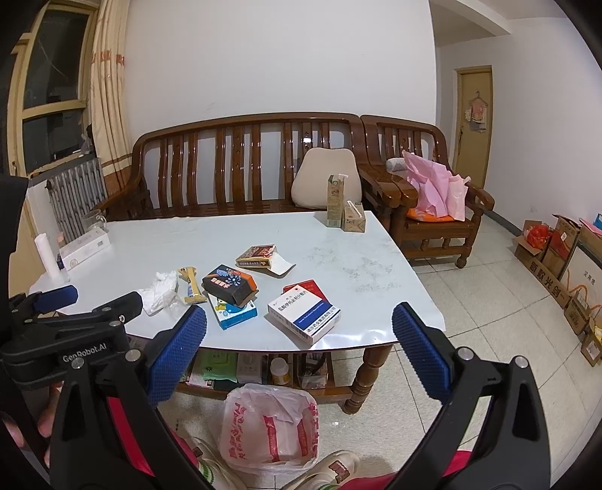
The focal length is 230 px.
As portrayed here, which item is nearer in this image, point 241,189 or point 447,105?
point 241,189

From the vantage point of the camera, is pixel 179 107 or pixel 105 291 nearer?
pixel 105 291

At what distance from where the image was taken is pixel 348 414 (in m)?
0.592

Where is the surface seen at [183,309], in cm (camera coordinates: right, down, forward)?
(-20.2, 11.6, 35.1)

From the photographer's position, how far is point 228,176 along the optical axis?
1.475 m

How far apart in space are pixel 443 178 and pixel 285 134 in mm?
1015

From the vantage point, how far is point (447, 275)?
121.4 cm

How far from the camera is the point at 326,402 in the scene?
638mm

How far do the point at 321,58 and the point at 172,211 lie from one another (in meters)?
1.464

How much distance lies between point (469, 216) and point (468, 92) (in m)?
2.470

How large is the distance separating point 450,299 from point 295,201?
1046mm

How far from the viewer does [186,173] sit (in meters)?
1.452

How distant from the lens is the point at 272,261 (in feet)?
1.481

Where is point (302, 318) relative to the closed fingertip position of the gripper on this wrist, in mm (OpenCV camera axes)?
(1, 61, 159)

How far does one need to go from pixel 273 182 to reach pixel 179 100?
0.953m

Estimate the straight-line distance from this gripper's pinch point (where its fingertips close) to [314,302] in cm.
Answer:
19.0

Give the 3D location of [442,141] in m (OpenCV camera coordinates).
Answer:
(1.042, -0.742, 1.364)

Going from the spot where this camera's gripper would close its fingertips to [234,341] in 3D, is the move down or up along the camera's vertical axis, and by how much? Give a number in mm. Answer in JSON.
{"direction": "down", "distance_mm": 108}

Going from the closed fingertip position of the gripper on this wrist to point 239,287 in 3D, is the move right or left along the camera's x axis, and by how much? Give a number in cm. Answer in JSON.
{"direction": "left", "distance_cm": 9.5}

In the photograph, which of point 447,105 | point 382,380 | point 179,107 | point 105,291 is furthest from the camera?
point 447,105

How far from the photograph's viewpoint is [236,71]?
3.963 ft

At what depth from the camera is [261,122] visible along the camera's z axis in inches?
53.47

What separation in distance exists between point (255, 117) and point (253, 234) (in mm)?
1101

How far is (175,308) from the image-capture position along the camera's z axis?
352 millimetres

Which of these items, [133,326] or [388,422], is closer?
[133,326]

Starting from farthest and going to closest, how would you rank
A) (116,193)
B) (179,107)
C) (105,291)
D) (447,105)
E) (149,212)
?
(447,105) → (149,212) → (179,107) → (116,193) → (105,291)

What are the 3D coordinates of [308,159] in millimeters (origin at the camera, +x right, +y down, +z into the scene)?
(45, -502, 1346)
